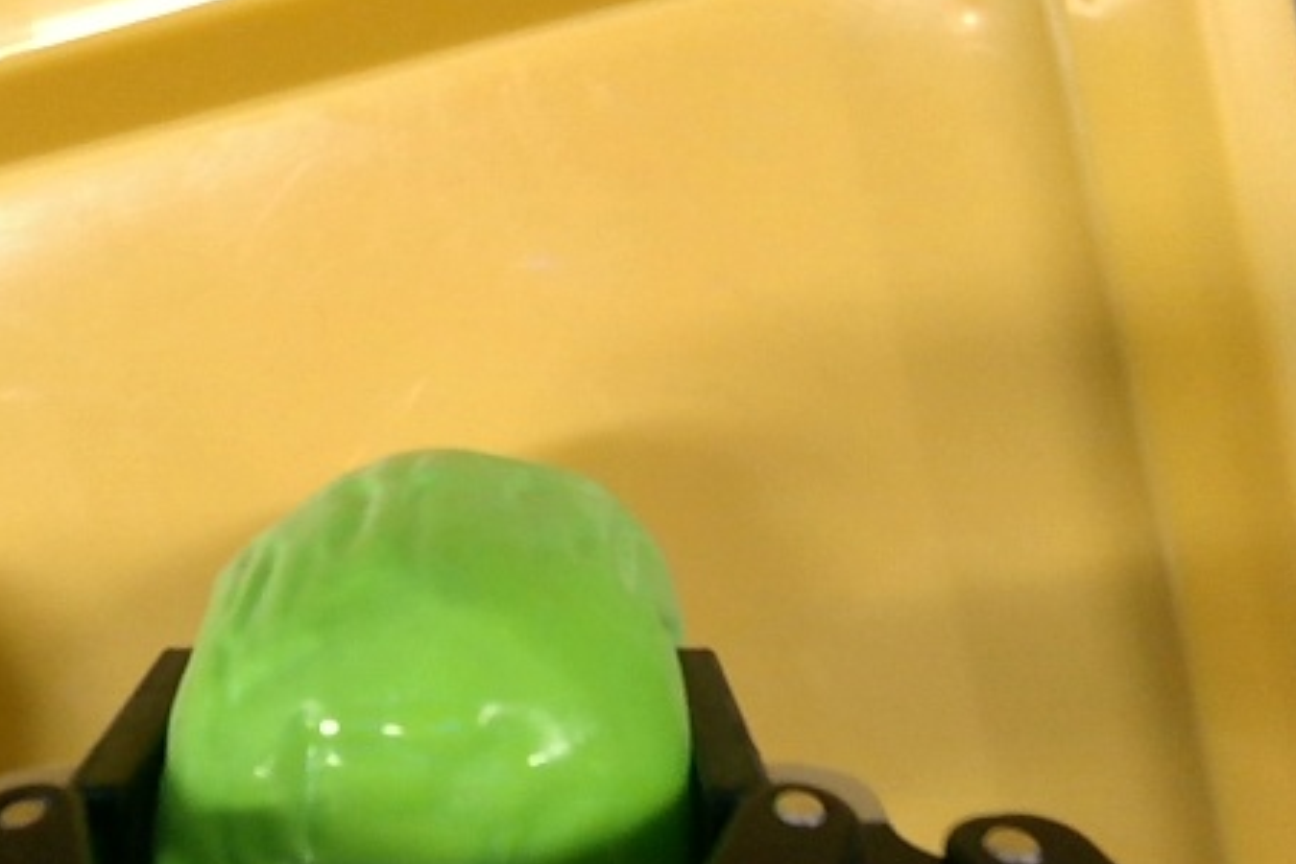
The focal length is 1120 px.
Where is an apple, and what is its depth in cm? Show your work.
Location: (419, 735)
Edge pixels: (168, 730), (689, 730)
Apparent span = 689 - 168 = 521 px
Actual span ≈ 6.1 cm
Depth = focal length · actual span / apparent span = 1120 · 6.1 / 521 = 13.1 cm
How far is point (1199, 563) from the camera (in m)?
0.201
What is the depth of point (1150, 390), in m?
0.201
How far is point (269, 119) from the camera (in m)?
0.208
